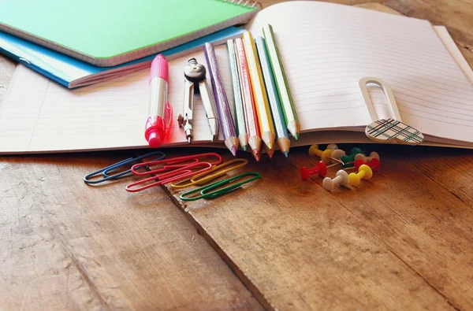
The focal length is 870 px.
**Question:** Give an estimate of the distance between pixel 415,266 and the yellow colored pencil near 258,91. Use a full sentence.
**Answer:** Between pixel 415,266 and the yellow colored pencil near 258,91, the distance is 174 mm.

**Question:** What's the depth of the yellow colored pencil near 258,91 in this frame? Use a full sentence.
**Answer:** From the viewpoint of this photo, the yellow colored pencil near 258,91 is 595 mm away.

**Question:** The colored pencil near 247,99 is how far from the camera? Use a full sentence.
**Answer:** The colored pencil near 247,99 has a depth from the camera of 589 mm.

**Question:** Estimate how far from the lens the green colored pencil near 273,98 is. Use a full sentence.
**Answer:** In this image, the depth of the green colored pencil near 273,98 is roughly 590 mm.

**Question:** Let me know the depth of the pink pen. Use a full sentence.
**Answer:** The depth of the pink pen is 593 mm.

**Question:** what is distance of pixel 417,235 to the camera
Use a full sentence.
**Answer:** Pixel 417,235 is at a depth of 506 mm.

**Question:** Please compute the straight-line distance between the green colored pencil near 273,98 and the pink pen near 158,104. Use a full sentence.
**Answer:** distance from the green colored pencil near 273,98 to the pink pen near 158,104 is roughly 78 mm

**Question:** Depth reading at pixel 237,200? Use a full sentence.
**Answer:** The distance from the camera to pixel 237,200 comes out to 531 mm.

